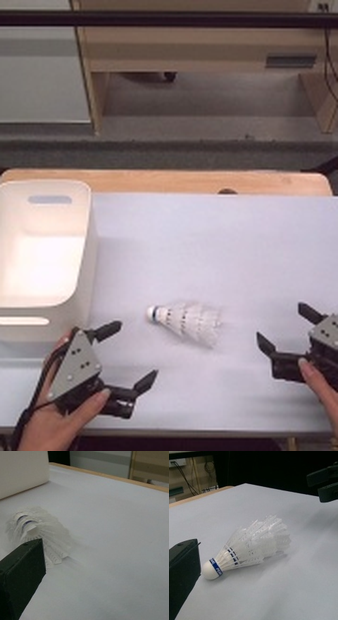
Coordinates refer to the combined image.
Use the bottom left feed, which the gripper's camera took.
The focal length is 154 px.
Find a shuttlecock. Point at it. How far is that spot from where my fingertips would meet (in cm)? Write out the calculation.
Where the fingertips would meet: pixel (110, 544), depth ≈ 11.2 cm
Shuttlecock: pixel (37, 533), depth ≈ 19.2 cm
Ahead = object depth − fingertip depth = 19.2 − 11.2 = 8.0 cm
Right of the fingertips ≈ -8.6 cm
Down from the fingertips ≈ -0.8 cm
Total distance = √(ahead² + right² + down²) = √(8.0² + (-8.6)² + (-0.8)²) = 11.8 cm
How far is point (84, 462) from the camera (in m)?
1.628
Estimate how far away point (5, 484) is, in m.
0.331
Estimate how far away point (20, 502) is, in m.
0.334
